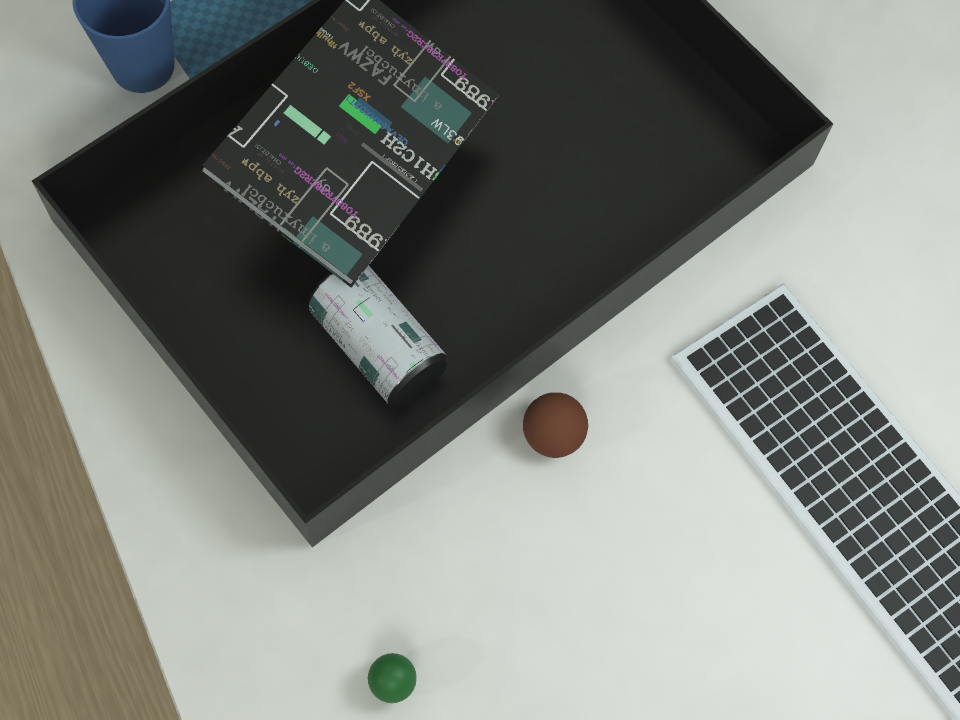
The book at (350,136) — depth? Answer in feet. 4.2 feet.
Estimate the camera's range to the can at (378,336). Answer in feet. 4.1 feet.
how far away is the ball at (555,425) from the camera in this shot
Answer in feet. 4.1 feet.
What's nearer the camera in this picture, the spot at (35,626) or the spot at (318,61)? The spot at (318,61).
